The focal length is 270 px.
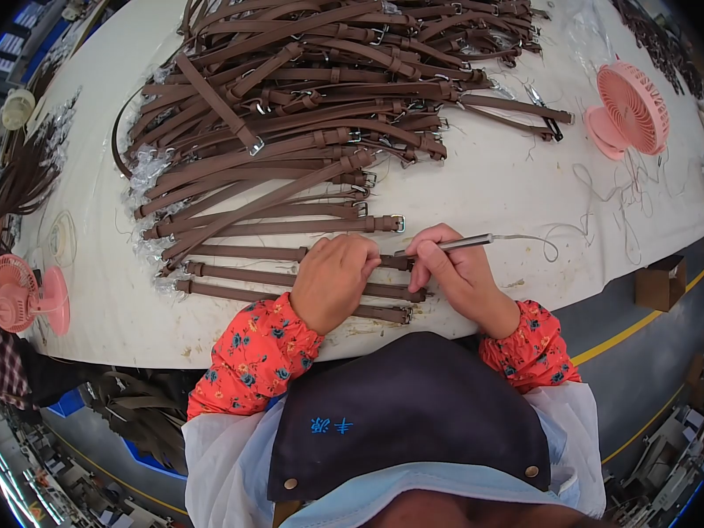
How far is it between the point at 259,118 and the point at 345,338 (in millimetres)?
304

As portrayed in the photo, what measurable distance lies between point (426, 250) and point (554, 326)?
203mm

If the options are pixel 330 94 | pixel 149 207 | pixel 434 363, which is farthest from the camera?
pixel 149 207

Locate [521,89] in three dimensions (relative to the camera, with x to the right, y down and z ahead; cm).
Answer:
(26.8, -27.3, 29.3)

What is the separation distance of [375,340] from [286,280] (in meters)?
0.14

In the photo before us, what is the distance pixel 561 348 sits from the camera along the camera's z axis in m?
0.26

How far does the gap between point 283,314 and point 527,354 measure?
0.29m

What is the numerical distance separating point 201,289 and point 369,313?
0.24 meters

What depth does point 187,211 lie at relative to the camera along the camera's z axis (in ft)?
1.14

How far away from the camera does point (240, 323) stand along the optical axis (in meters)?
0.29

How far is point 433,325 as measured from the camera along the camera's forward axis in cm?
33.0

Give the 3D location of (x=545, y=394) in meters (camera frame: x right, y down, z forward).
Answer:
(0.236, 0.157, 0.235)

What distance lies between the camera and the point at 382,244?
32.9 centimetres

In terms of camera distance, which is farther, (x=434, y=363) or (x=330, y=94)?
(x=330, y=94)

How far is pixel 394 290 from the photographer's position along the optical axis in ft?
1.07

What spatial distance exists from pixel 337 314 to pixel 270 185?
18.7 cm

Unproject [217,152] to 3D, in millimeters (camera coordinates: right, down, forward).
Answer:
(-180, -151, 307)

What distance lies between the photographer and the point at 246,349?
27.4 cm

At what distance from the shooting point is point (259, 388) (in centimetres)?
27.0

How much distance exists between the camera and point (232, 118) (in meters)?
0.26

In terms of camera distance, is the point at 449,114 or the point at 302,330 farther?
the point at 449,114

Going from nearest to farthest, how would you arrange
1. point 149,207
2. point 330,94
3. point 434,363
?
point 434,363, point 330,94, point 149,207

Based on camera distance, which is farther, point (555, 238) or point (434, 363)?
point (555, 238)
